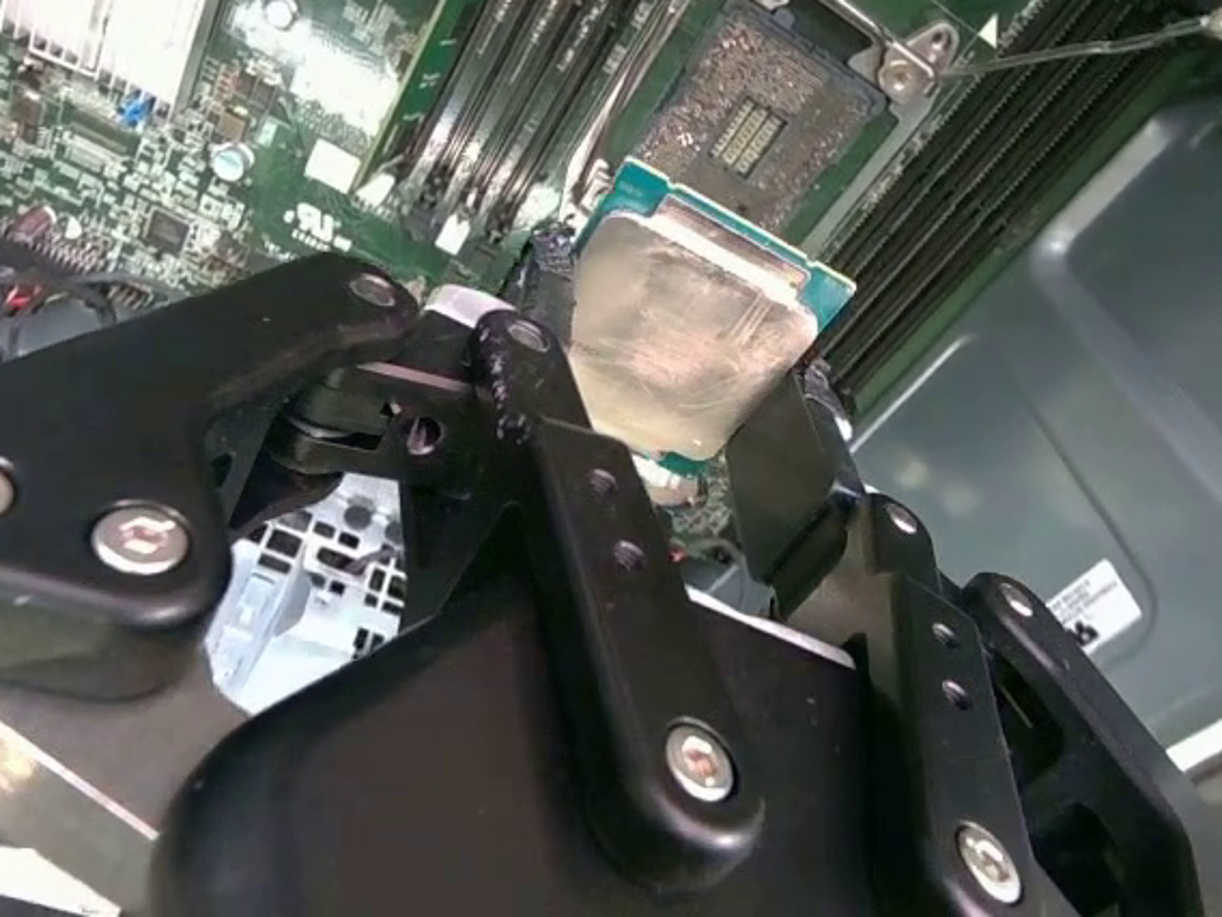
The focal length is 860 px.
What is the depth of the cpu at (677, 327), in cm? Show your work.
Real size ≈ 4.1 cm
Edge pixels: (575, 266), (773, 384)
Apparent size = √((773 − 575)² + (384 − 266)²) = 230 px
Depth = focal length × real size ÷ apparent size = 860 × 4.1 ÷ 230 = 15.3 cm
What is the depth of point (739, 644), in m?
0.086
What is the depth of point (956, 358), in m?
0.263
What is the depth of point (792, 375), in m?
0.149
